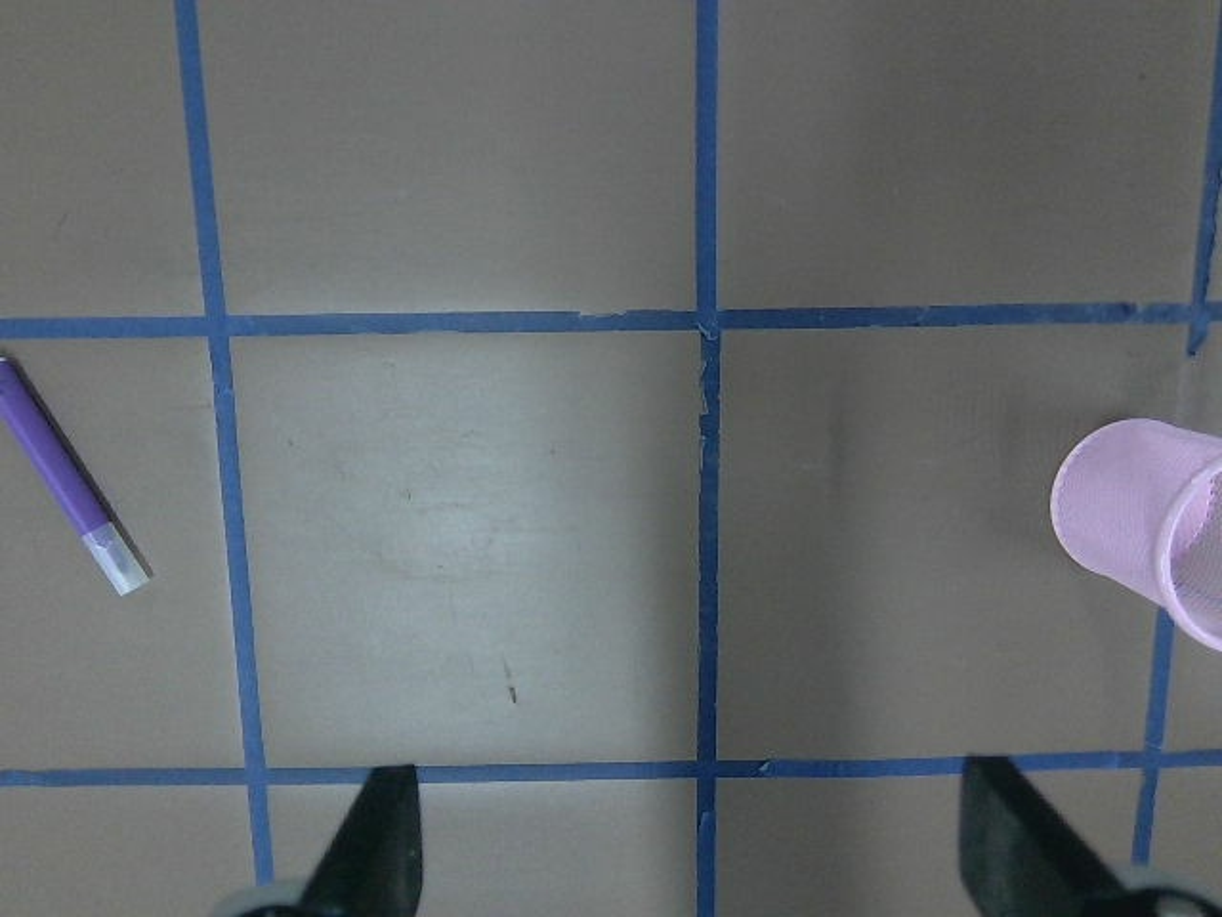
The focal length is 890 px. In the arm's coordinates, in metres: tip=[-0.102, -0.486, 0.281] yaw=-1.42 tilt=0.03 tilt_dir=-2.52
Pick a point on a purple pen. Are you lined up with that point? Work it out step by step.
Purple pen: at (23, 415)
Where the gripper would land: (636, 494)
Error right in the image ≈ -0.298 m
Error up in the image ≈ 0.049 m
Image right, in the arm's axes = (cos(yaw), sin(yaw)) = (cos(-1.42), sin(-1.42)) = (0.150, -0.989)
Image up, in the arm's axes = (-sin(yaw), cos(yaw)) = (0.989, 0.150)
Move = error right × image right + error up × image up = -0.298 × (0.150, -0.989) + 0.049 × (0.989, 0.150) = (0.004, 0.302) m
New position = tip + move = (-0.102, -0.486) + (0.004, 0.302) = (-0.098, -0.184) m
Distance to move = √(0.004² + 0.302²) = 0.302 m
Lined up (within 0.02 m)? 0.302 ≥ 0.02, so no
